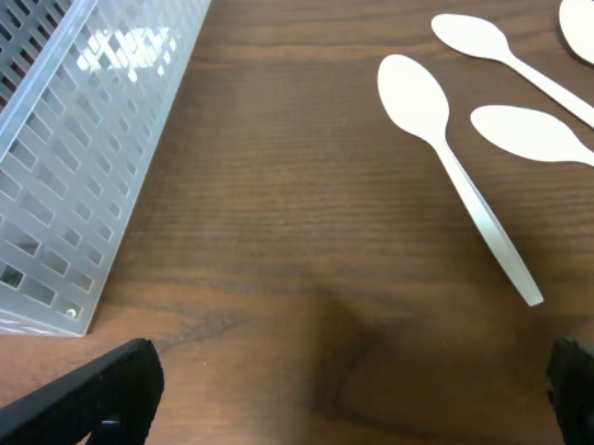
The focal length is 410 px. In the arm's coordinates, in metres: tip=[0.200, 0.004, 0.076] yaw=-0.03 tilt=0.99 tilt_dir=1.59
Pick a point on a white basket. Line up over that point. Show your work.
White basket: at (66, 62)
Where the gripper would land: (361, 418)
Error right in the image ≈ -0.123 m
Error up in the image ≈ 0.130 m
Image right, in the arm's axes = (cos(yaw), sin(yaw)) = (cos(-0.03), sin(-0.03)) = (1.000, -0.030)
Image up, in the arm's axes = (-sin(yaw), cos(yaw)) = (0.030, 1.000)
Move = error right * image right + error up * image up = -0.123 * (1.000, -0.030) + 0.130 * (0.030, 1.000) = (-0.119, 0.134) m
Goal = tip + move = (0.200, 0.004) + (-0.119, 0.134) = (0.081, 0.138) m
Distance to move = sqrt((-0.119)^2 + 0.134^2) = 0.179 m
Lined up before moving (within 0.02 m)? 0.179 >= 0.02, so no
